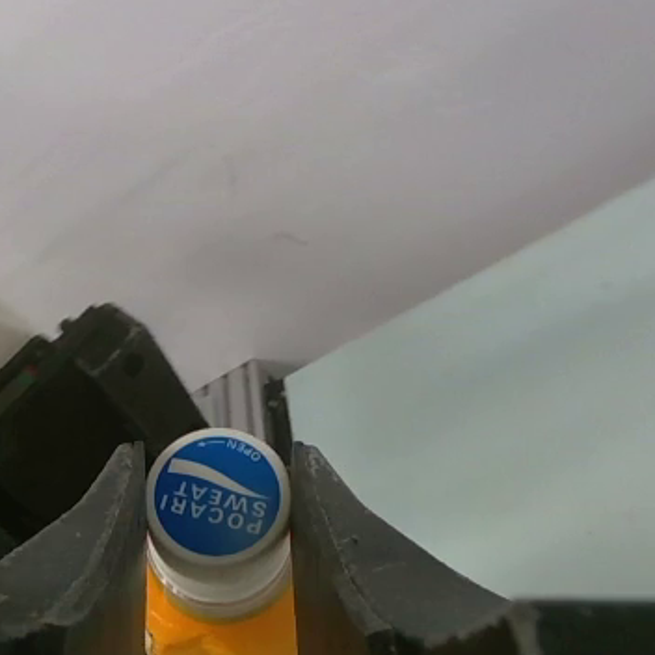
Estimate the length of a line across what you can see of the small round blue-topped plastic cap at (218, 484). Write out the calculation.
Physical size ≈ 2.6 cm
Edges: (218, 428), (218, 564)
Size in the image = 564 − 428 = 136 px
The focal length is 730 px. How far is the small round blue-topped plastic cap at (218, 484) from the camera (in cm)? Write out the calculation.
Depth = focal length × physical size ÷ size in the image = 730 × 2.6 ÷ 136 = 14.0 cm
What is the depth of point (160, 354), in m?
0.23
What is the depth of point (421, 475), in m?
0.63
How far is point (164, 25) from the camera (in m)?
0.64
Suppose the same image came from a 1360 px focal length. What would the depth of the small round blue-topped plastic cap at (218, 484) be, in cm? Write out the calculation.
Depth = focal length × physical size ÷ size in the image = 1360 × 2.6 ÷ 136 = 26.0 cm
